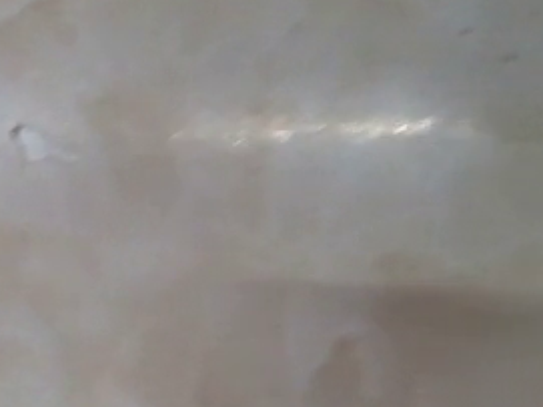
The nearer to the camera, of pixel 535,139 and pixel 45,75, is pixel 535,139.
A string stretched from pixel 535,139 to pixel 45,75 would measure 9.6 cm.
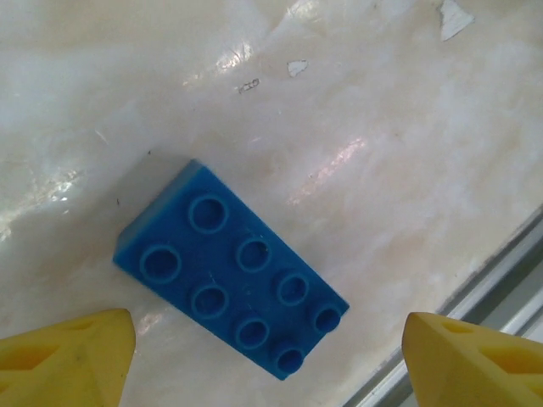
The nearer to the camera, of pixel 534,213 and pixel 76,301, is pixel 76,301.
A string stretched from pixel 528,156 to pixel 534,213 would measure 2.9 cm.
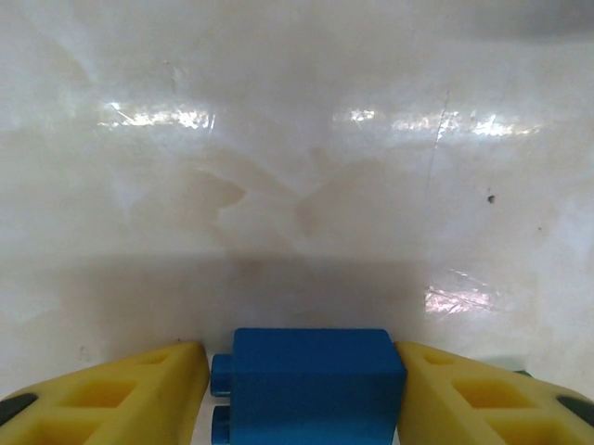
A string stretched from pixel 322,274 to pixel 180,357 would measure 3.6 cm.
